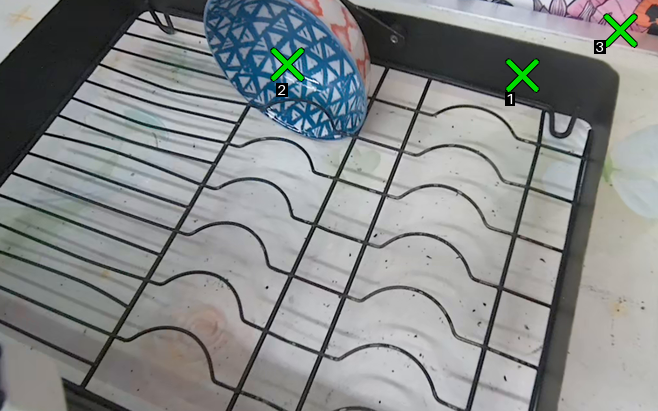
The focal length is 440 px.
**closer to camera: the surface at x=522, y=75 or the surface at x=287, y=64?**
The closer one is the surface at x=522, y=75.

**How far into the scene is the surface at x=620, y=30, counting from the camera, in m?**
Roughly 0.367 m.

